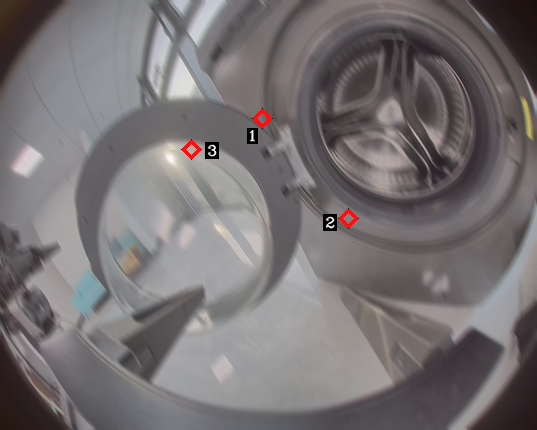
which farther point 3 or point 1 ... point 1
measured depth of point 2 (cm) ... 28
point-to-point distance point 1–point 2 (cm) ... 27
